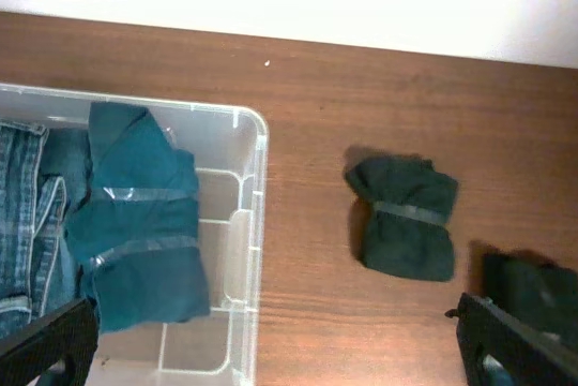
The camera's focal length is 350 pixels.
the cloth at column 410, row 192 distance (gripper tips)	41.5 centimeters.
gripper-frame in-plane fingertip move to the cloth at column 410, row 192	19.5 centimeters right, 12.0 centimeters down.
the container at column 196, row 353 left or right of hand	Left.
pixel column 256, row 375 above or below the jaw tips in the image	Below.
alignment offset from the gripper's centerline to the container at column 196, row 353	7.5 centimeters left, 26.0 centimeters down.
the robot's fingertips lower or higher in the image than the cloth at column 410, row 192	Lower.
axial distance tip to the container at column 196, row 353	21.0 centimeters.
